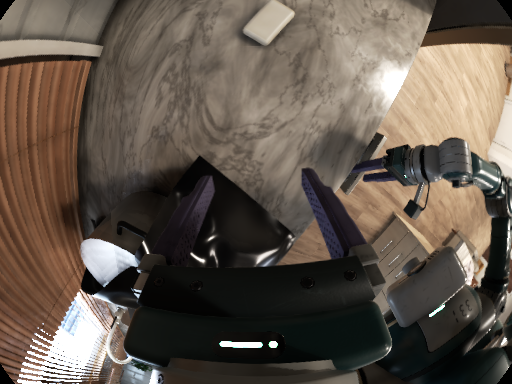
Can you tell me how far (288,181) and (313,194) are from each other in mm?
234

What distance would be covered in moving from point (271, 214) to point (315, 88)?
0.265 metres

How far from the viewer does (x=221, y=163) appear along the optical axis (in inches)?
13.36

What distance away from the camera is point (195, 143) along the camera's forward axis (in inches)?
12.60

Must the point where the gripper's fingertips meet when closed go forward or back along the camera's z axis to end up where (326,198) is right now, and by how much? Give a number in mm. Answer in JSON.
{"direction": "back", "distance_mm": 55}

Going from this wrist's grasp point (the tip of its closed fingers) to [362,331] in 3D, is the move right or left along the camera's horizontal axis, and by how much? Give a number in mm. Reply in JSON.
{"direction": "right", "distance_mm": 28}

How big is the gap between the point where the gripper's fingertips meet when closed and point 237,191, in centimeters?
19.3

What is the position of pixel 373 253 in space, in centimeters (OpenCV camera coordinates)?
(5.2, 2.7, 6.8)

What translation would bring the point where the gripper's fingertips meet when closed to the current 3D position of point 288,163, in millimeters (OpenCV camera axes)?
(60, -42, 172)

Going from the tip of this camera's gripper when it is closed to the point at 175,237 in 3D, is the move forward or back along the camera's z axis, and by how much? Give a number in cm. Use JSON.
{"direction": "back", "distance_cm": 7.4}

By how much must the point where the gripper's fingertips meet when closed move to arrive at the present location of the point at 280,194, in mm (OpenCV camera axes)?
(48, 16, 203)

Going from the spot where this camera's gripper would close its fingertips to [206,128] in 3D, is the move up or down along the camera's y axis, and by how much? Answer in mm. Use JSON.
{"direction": "up", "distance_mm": 101}

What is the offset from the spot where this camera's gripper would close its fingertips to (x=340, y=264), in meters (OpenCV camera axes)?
(0.029, 0.037, -0.110)

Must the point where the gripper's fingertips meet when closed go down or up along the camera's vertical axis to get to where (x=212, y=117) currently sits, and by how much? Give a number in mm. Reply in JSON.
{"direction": "up", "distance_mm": 118}

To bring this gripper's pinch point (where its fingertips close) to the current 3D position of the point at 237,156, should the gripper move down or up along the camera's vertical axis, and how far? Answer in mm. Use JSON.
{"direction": "up", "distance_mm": 54}

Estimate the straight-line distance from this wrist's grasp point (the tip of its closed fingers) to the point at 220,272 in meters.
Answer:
0.115

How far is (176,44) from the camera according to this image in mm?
229

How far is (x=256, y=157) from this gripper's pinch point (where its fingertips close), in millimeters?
174

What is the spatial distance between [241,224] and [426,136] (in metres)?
1.834

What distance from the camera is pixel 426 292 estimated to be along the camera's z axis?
163mm
